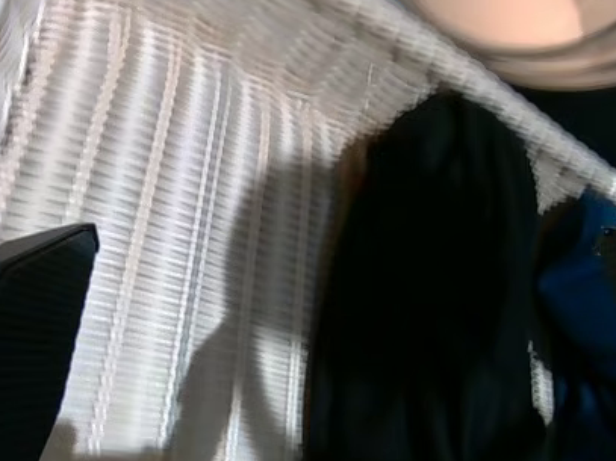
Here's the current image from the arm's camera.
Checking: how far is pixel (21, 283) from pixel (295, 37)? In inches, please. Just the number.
6.6
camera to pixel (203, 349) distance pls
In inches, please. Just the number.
8.3
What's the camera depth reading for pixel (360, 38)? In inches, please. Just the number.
8.9
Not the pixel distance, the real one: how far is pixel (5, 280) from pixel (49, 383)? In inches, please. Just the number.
0.9
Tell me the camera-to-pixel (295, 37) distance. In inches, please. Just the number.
8.8
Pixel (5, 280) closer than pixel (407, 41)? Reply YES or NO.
YES.
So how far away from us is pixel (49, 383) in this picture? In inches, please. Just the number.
3.6
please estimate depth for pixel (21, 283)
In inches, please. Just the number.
3.2
